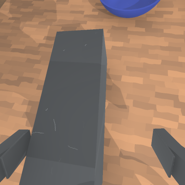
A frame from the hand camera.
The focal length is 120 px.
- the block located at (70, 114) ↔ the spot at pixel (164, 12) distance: 9.5 inches
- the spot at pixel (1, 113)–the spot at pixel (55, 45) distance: 5.3 inches
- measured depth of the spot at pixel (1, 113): 7.4 inches
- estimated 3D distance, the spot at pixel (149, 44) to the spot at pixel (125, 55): 1.7 inches
